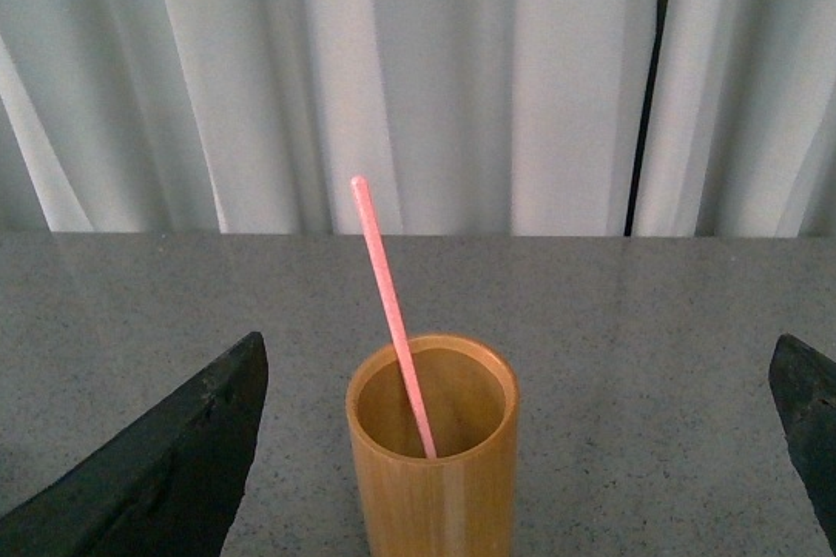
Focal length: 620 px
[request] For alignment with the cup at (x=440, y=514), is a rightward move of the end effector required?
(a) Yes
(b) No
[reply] b
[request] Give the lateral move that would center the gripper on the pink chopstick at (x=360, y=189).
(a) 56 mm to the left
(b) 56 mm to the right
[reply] a
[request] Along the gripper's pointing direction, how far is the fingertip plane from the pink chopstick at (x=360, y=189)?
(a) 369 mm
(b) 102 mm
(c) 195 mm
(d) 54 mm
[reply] c
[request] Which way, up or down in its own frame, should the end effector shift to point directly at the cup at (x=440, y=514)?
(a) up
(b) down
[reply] b
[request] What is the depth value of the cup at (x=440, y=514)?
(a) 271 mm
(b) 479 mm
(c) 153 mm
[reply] a
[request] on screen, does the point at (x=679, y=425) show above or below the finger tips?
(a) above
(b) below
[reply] b
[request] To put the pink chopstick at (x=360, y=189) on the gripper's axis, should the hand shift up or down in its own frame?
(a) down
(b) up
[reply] a
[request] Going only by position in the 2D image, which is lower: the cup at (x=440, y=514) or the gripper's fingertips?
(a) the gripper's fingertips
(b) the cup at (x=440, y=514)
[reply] b
